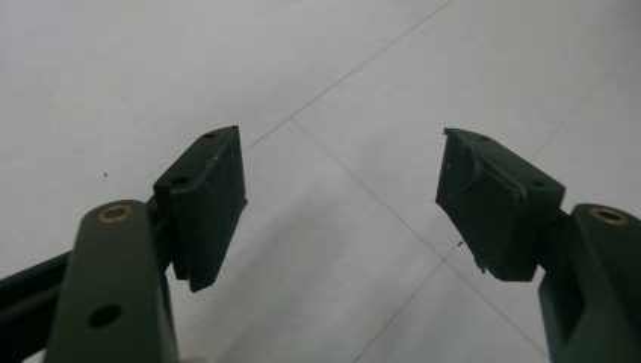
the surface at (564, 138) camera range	16 cm
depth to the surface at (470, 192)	9 cm
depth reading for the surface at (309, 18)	19 cm
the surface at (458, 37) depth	18 cm
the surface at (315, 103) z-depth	16 cm
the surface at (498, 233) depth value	8 cm
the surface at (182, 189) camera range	7 cm
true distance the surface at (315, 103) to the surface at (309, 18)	6 cm
